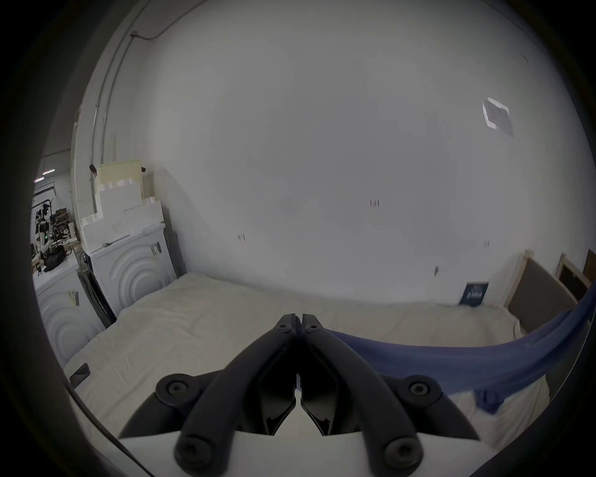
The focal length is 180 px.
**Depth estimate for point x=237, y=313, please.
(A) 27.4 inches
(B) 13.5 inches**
(A)

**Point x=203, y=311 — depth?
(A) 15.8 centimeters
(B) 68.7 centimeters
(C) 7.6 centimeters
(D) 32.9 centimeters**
(B)

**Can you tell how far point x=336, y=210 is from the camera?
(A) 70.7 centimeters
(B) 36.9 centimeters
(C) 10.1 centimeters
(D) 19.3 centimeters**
(A)

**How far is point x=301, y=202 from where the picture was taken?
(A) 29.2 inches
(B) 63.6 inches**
(A)

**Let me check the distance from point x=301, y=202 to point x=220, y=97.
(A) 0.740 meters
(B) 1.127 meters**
(A)

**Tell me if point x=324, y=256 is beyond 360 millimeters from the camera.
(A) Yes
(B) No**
(A)

